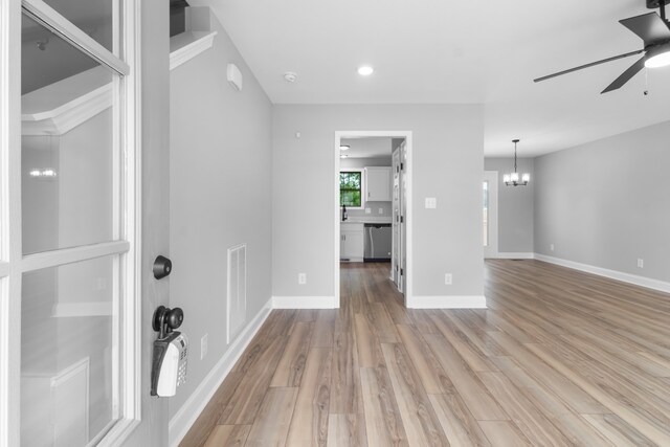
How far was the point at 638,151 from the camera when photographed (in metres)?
4.91

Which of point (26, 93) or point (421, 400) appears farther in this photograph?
point (421, 400)

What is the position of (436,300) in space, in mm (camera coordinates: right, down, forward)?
(1147, 880, 3650)

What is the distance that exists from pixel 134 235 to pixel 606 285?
6.19m

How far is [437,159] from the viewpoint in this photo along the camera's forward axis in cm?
368

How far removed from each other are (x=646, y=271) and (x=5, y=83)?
6674 millimetres

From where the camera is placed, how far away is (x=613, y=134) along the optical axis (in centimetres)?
530

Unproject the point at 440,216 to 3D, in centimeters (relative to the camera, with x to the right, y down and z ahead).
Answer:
(120, -8, 367)

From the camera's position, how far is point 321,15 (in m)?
2.08

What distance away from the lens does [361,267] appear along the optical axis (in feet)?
21.1

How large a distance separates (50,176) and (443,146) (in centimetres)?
367

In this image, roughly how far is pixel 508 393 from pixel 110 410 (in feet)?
6.78

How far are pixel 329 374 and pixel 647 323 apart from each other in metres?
3.24

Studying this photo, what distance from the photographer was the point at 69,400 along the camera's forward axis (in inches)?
23.3

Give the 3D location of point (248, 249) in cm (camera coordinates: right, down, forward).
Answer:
(-73, 22, 271)

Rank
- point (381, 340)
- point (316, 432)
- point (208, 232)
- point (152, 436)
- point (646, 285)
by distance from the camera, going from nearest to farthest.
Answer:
1. point (152, 436)
2. point (316, 432)
3. point (208, 232)
4. point (381, 340)
5. point (646, 285)

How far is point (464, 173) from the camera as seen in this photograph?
3678 mm

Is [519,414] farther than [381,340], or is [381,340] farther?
[381,340]

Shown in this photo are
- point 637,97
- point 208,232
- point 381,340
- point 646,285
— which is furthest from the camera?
point 646,285

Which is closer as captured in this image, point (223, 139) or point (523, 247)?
point (223, 139)

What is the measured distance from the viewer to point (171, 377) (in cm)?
70

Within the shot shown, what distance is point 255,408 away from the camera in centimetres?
178

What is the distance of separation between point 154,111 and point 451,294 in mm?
3591
